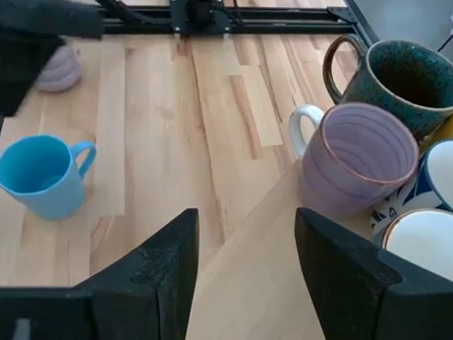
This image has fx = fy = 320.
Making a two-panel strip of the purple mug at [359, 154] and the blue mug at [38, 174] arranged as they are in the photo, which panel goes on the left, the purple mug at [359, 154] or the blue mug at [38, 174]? The blue mug.
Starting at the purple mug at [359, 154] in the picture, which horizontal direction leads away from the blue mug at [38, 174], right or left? Right.
